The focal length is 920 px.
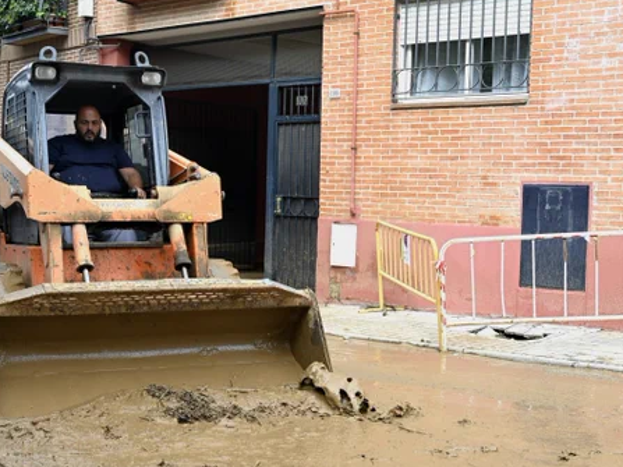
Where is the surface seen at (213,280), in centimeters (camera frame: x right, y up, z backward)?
(-62, -30, -581)

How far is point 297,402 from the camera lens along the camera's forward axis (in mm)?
5739

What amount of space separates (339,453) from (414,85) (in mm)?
6972

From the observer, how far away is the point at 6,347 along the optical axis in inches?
222

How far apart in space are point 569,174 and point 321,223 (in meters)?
3.27

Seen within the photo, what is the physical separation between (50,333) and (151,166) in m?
1.90

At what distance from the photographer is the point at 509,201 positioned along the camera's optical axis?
10267 mm

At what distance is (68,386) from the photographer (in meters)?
5.61

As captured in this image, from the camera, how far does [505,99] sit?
33.8 feet

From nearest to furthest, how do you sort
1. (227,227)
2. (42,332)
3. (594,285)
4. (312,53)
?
(42,332) < (594,285) < (312,53) < (227,227)

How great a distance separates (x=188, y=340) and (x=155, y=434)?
110cm

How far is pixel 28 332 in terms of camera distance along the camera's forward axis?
5.66 metres

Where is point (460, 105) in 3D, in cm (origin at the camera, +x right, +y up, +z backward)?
(170, 146, -1060)

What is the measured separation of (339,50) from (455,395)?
6078 mm

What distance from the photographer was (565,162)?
9.89 meters

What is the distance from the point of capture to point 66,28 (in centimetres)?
1518

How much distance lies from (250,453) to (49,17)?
12.1m

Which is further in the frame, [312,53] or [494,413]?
[312,53]

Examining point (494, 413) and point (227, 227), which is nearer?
point (494, 413)

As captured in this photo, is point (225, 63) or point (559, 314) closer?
point (559, 314)

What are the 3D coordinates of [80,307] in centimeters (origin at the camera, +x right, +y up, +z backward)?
(-139, -44, -547)

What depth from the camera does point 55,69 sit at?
21.8ft

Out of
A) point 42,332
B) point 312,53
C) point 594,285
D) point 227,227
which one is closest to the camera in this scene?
point 42,332
